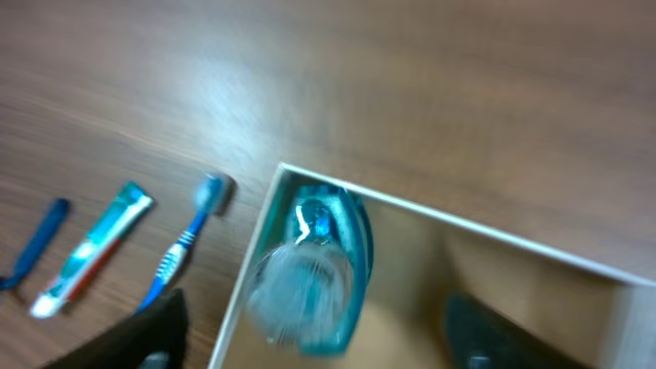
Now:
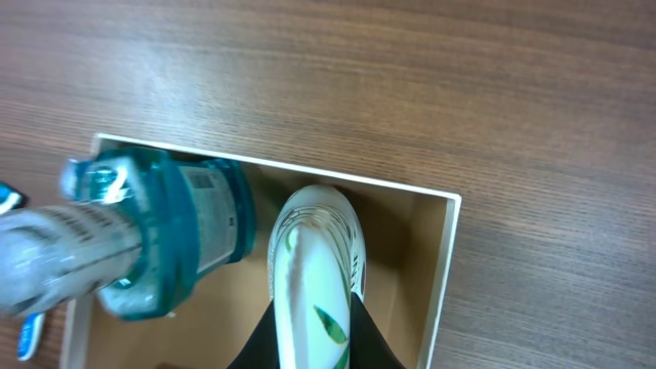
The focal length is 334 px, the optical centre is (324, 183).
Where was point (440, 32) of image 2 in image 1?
[584, 103]
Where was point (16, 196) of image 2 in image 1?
[148, 199]
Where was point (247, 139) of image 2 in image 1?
[374, 180]
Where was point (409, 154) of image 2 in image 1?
[539, 219]
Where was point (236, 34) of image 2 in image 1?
[377, 80]
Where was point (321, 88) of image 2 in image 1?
[455, 142]
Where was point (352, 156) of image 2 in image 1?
[478, 212]
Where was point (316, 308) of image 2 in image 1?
moved
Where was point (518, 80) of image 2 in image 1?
out of view
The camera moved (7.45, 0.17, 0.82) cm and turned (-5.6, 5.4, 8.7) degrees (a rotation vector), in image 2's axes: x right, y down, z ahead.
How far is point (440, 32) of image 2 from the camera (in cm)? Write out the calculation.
Same point in image 1: (584, 103)
Lens distortion: small
Without the rotation = (584, 103) rotated by (5.6, -5.4, -8.7) degrees = (528, 39)
Shift in x = 528 - 440 = 88 px
Pixels from centre = 528 - 324 = 204 px
Depth = (focal length * move right - pixels from centre * move ahead) / shift = (334 * 7.45 - 204 * 0.82) / 88 = (2488.3 - 167.28) / 88 = 2321.02 / 88 = 26.4 cm
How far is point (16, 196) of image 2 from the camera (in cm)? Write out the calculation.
Same point in image 1: (148, 199)
Lens distortion: small
Without the rotation = (148, 199) rotated by (5.6, -5.4, -8.7) degrees = (109, 197)
Shift in x = 109 - 16 = 93 px
Pixels from centre = 109 - 324 = -215 px
Depth = (focal length * move right - pixels from centre * move ahead) / shift = (334 * 7.45 - (-215) * 0.82) / 93 = (2488.3 - (-176.3)) / 93 = 2664.6 / 93 = 28.7 cm
